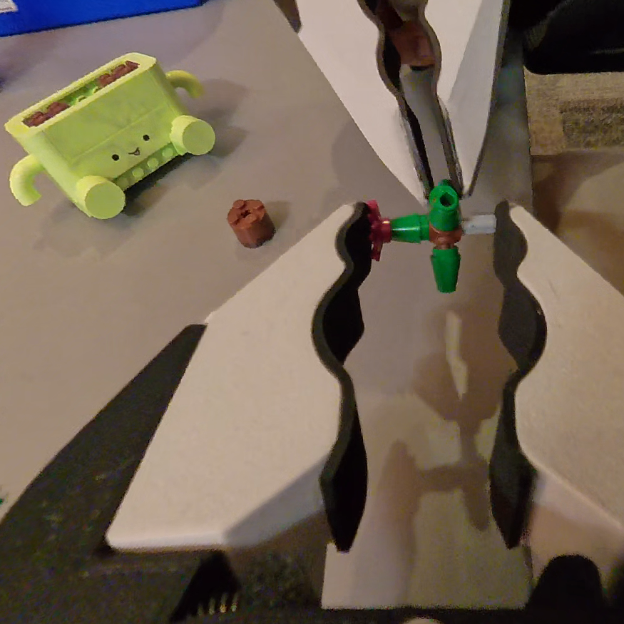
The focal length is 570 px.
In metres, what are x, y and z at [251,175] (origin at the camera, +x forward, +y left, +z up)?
(0.275, 0.024, 0.066)

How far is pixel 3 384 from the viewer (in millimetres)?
245

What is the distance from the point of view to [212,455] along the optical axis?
0.257 ft

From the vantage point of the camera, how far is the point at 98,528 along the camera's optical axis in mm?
73

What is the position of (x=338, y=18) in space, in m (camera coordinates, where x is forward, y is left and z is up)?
(0.159, -0.009, 0.085)

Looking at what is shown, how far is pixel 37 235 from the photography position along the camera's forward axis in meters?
0.288

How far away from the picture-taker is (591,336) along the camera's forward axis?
0.085 m

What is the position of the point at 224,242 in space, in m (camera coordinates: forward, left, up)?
(0.256, 0.033, 0.032)

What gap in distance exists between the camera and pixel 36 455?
0.223 metres

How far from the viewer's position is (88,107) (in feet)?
0.835

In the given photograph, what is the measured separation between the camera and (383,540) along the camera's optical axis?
0.562 feet

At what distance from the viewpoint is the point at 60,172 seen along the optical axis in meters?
0.263
